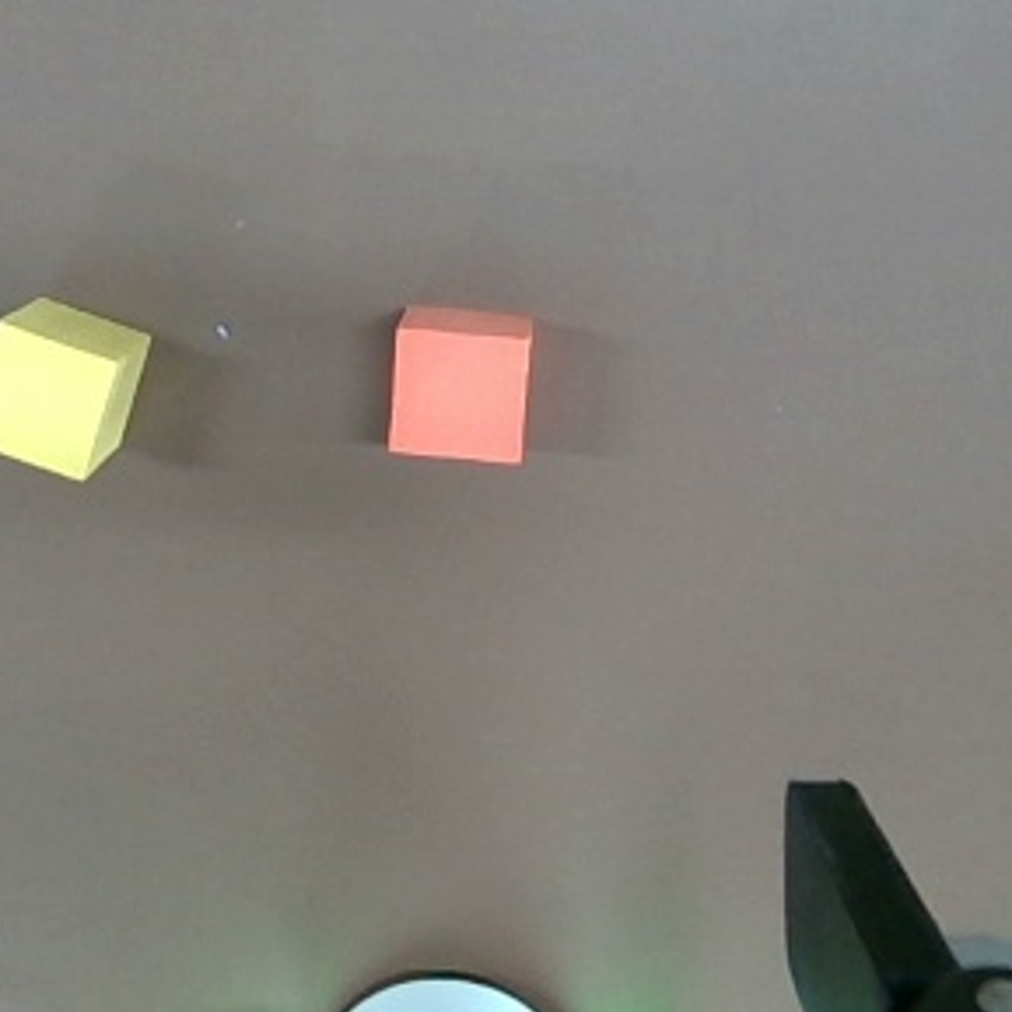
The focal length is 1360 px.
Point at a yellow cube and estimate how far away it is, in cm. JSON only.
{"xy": [61, 379], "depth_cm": 63.0}
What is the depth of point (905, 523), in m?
0.687
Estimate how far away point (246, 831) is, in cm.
74.0
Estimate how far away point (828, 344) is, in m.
0.671
